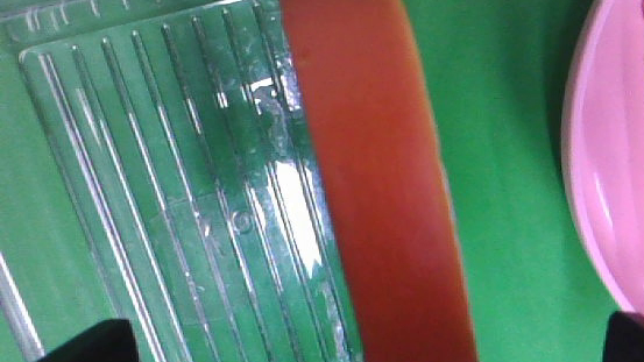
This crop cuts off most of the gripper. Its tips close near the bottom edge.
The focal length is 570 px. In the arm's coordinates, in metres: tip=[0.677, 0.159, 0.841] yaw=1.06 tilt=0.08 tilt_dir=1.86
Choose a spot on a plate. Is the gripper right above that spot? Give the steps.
Plate: pixel (607, 132)
Where the gripper would land: (370, 355)
Offset right in the picture ≈ 0.094 m
Offset up in the picture ≈ 0.031 m
Picture right, in the arm's axes = (cos(yaw), sin(yaw)) = (cos(1.06), sin(1.06)) = (0.489, 0.872)
Picture up, in the arm's axes = (-sin(yaw), cos(yaw)) = (-0.872, 0.489)
Move = offset right · picture right + offset up · picture up = 0.094 · (0.489, 0.872) + 0.031 · (-0.872, 0.489) = (0.019, 0.097) m
Target = tip + move = (0.677, 0.159) + (0.019, 0.097) = (0.696, 0.256) m
Distance to move = √(0.019² + 0.097²) = 0.099 m
Lined up (within 0.02 m)? 0.099 ≥ 0.02, so no
